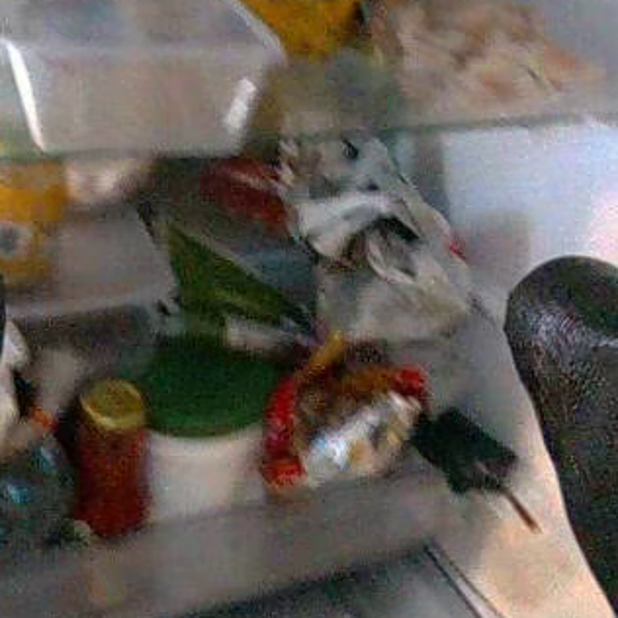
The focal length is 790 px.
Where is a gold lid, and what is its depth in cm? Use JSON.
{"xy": [114, 407], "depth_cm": 44.4}
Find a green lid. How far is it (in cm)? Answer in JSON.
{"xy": [206, 390], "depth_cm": 47.9}
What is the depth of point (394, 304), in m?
0.49
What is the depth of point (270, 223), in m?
0.56
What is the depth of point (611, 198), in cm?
42.1
